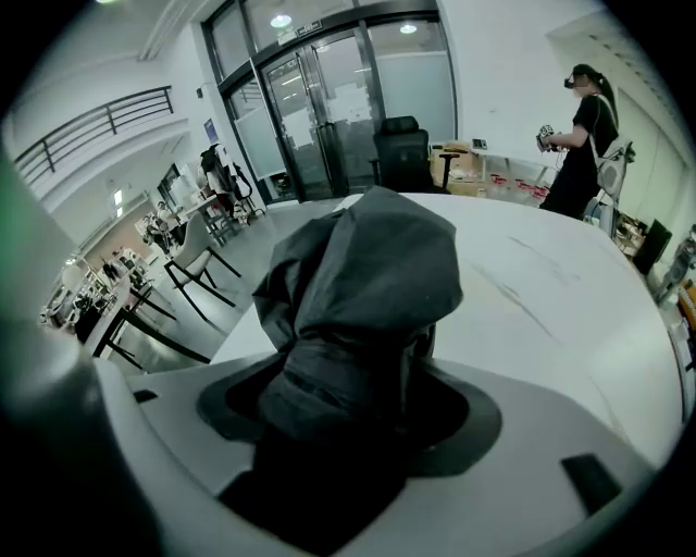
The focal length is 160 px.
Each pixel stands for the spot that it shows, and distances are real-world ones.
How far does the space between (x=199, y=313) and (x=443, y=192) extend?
7.811 feet

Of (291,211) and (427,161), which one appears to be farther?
(291,211)

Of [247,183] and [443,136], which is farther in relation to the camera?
[247,183]

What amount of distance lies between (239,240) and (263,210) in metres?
1.11

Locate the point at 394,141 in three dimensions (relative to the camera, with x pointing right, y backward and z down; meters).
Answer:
(0.448, -1.264, -1.253)

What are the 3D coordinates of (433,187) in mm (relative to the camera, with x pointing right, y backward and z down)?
(747, -1221, -754)

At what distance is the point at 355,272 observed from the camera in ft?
0.30

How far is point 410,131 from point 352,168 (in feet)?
3.92

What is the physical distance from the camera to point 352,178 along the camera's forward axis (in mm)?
2362

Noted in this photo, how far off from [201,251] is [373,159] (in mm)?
1458

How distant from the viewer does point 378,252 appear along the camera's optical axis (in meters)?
0.09

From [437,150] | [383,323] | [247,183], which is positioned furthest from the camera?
[247,183]

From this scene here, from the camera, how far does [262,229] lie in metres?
2.45

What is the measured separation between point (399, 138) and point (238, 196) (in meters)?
2.68

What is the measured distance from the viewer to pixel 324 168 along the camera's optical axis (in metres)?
2.35

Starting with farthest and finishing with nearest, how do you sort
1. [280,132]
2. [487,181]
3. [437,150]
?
1. [280,132]
2. [437,150]
3. [487,181]

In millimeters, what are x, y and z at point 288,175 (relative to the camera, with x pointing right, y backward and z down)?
(-1022, -2563, -1762)

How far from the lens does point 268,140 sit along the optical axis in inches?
88.04

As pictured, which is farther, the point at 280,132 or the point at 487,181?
the point at 280,132

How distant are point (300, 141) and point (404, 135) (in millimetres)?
1752

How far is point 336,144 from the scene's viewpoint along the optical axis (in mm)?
2029

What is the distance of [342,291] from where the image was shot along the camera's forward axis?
0.09 m

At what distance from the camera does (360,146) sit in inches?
77.25
